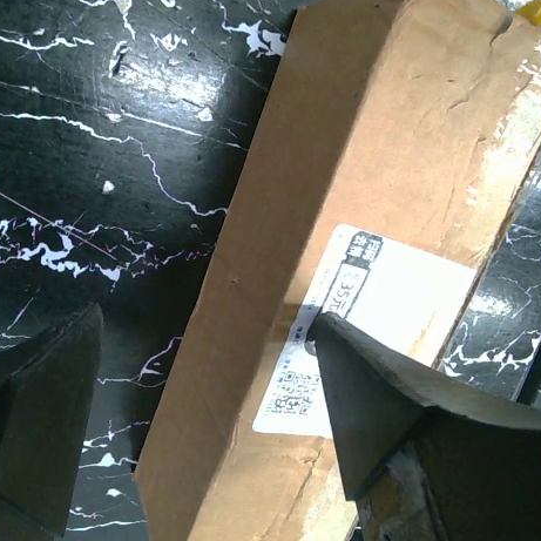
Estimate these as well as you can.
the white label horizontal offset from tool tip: 6.4 cm to the right
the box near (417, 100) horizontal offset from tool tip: 6.0 cm to the right
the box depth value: 13.3 cm
